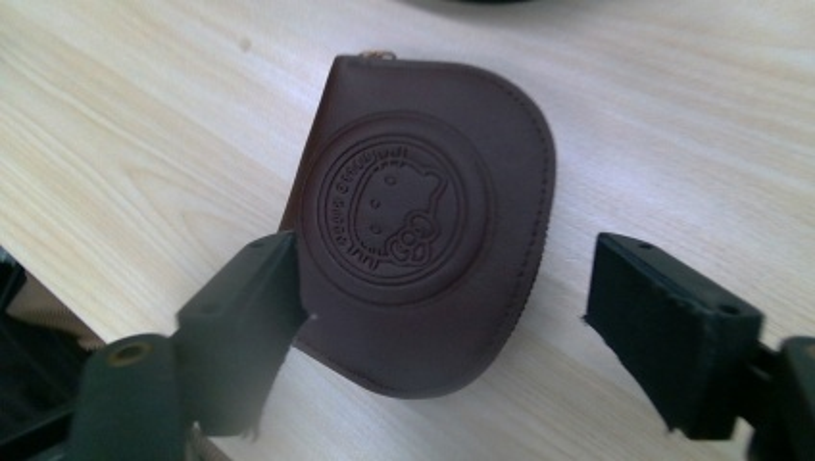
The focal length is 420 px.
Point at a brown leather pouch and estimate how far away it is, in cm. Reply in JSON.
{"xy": [418, 210], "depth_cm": 13.2}
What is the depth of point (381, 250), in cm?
13.3
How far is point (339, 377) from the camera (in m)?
0.16
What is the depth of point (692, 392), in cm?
6.8
